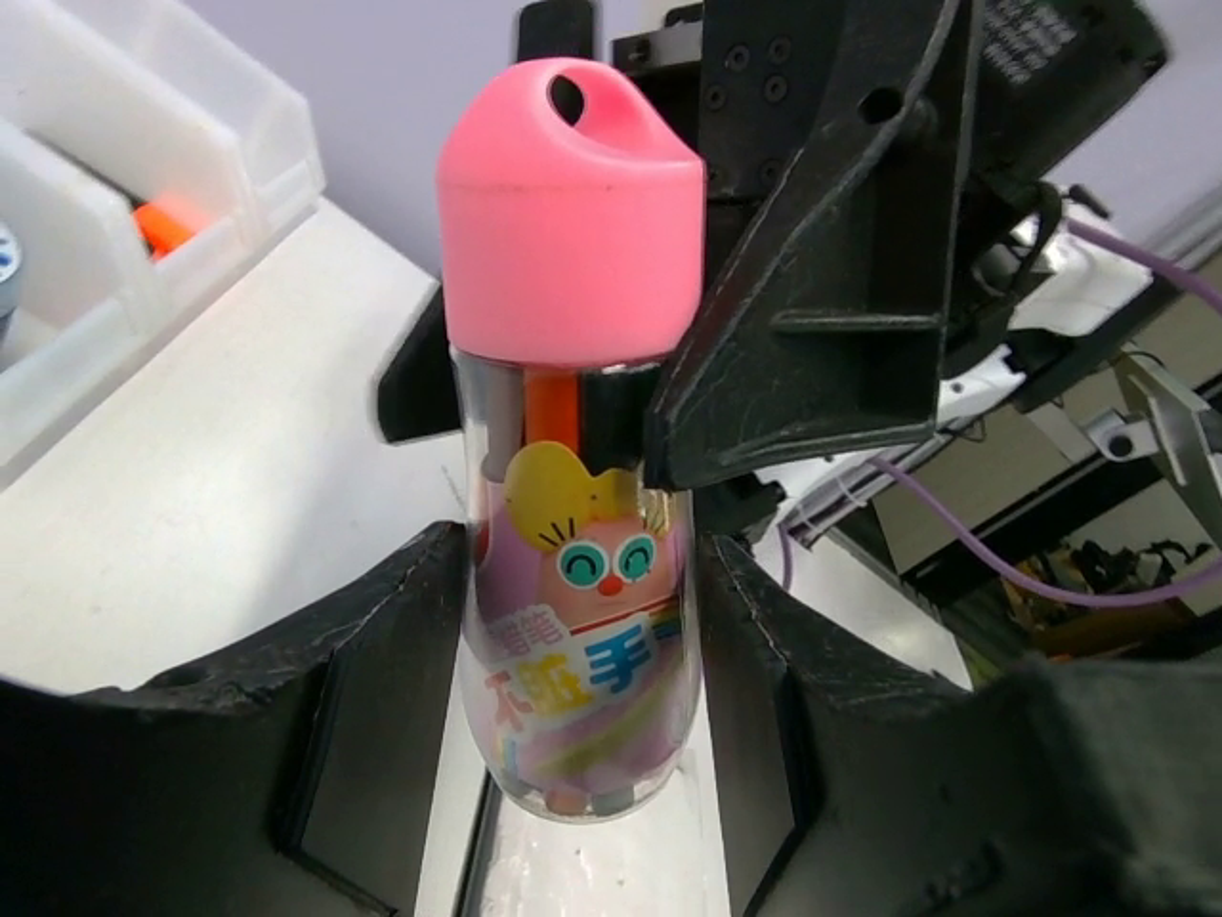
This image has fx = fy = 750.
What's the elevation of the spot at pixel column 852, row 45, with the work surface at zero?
33.4 cm.

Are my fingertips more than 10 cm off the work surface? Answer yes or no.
Yes.

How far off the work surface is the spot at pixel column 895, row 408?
29.3 cm.

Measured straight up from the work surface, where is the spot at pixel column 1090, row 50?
37.9 cm.

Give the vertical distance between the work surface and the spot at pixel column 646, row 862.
0.0 cm.

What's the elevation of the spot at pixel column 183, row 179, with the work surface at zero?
5.1 cm.

